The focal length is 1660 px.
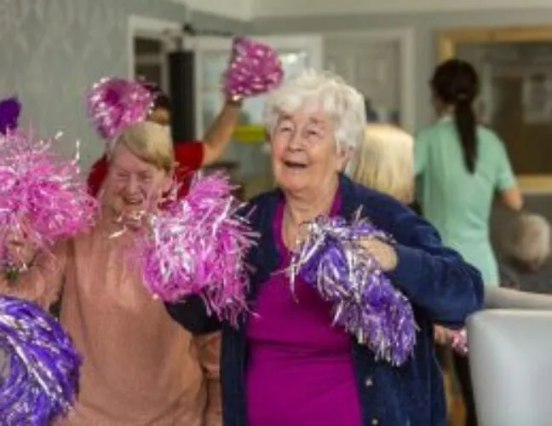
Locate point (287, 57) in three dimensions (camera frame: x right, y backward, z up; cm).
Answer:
(6, -814, 76)

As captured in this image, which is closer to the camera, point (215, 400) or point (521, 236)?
point (215, 400)

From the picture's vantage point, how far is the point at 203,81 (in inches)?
325

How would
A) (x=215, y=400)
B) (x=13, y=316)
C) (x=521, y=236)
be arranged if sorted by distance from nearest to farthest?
(x=13, y=316) < (x=215, y=400) < (x=521, y=236)

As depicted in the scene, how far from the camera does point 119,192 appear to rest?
3.03m

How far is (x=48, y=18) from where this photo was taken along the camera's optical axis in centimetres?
591

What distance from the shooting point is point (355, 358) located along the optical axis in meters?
2.77

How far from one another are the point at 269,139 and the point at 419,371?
1.56 ft

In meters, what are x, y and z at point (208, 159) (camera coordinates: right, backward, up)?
(-0.21, -5.14, 0.16)

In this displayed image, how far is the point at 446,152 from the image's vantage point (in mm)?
5705

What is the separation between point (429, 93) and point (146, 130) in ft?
21.0

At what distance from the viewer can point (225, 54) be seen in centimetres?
820

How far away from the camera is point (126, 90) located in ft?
12.0

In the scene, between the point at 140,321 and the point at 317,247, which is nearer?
the point at 317,247

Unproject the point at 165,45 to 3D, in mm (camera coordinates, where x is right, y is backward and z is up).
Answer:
(-533, -8024, 809)

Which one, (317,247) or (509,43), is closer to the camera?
(317,247)

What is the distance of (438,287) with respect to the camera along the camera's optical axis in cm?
266

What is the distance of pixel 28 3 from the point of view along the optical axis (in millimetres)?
5661

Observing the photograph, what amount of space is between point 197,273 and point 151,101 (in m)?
1.20

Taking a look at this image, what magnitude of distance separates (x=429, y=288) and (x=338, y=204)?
0.27m

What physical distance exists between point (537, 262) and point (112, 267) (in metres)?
3.00

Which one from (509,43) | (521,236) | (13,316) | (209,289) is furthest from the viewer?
(509,43)

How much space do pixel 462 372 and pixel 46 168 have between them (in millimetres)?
2968
